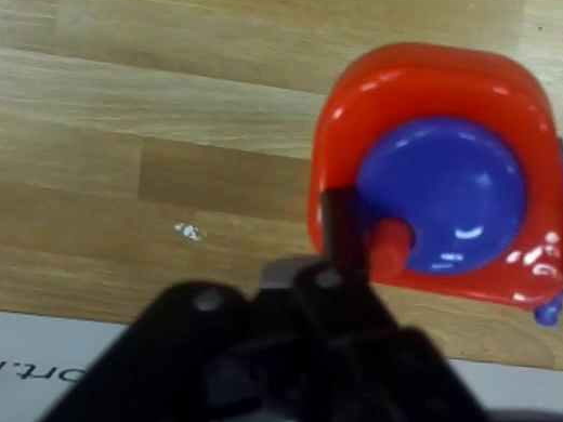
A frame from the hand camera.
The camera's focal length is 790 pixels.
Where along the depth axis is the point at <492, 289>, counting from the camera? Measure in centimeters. 16.6 centimeters
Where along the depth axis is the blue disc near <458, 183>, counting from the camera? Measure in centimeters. 15.5 centimeters
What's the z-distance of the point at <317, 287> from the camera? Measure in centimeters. 12.4 centimeters
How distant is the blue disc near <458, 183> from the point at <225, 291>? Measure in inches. 2.2 inches
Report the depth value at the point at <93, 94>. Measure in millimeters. 320 millimeters
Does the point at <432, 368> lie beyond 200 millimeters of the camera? No
